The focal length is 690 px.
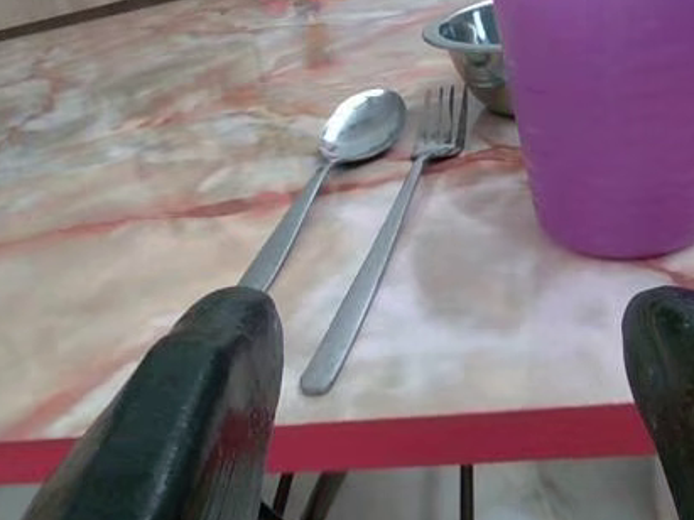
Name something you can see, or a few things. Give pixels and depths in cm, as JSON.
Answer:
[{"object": "spoon", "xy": [321, 174], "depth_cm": 30.1}, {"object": "purple cup", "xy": [635, 81], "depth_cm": 16.4}]

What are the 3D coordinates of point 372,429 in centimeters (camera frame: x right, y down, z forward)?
(0.6, 4.3, 17.0)

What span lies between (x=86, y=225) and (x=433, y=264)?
0.180 m

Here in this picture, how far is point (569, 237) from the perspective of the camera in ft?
0.664

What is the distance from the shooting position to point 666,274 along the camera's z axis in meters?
0.193

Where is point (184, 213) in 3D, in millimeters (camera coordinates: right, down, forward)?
(-74, -21, 308)

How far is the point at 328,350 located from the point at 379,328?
17 mm

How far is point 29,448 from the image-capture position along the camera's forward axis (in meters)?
0.191

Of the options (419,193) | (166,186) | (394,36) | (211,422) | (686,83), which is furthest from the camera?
(394,36)

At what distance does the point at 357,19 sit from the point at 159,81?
0.601 feet

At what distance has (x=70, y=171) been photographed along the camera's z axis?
0.401 meters

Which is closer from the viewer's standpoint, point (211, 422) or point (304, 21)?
point (211, 422)

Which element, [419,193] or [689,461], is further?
[419,193]

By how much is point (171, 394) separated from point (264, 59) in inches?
20.14

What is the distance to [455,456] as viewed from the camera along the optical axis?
165 millimetres

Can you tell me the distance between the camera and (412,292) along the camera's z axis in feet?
0.706

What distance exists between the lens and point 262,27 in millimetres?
670

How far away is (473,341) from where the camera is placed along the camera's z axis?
0.187m
